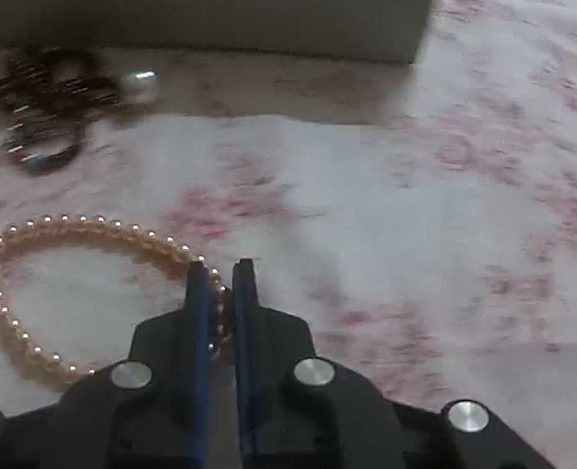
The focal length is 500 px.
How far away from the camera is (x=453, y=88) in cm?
17.9

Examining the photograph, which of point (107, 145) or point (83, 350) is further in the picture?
point (107, 145)

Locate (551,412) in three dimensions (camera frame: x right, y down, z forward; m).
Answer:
(0.074, 0.052, 0.119)

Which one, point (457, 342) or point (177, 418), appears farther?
point (457, 342)

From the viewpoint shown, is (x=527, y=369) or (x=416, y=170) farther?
(x=416, y=170)

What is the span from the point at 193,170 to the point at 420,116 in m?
0.082

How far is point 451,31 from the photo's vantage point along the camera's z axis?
0.652 feet

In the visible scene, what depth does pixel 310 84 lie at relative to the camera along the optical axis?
0.173 metres

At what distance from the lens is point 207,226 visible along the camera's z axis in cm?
14.0

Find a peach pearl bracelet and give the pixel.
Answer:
(60, 299)

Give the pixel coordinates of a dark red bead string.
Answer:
(51, 109)

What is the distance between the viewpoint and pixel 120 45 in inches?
6.83

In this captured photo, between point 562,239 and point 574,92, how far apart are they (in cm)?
8.2

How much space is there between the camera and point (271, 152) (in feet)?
0.511

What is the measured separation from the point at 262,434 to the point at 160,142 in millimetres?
109

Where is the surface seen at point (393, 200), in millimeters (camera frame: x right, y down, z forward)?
(32, -10, 150)

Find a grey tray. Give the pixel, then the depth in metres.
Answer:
(108, 24), 0.163 metres

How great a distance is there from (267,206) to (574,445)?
11.6 centimetres

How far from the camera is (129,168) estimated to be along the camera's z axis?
14.8 centimetres

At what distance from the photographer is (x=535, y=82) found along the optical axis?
0.611 ft
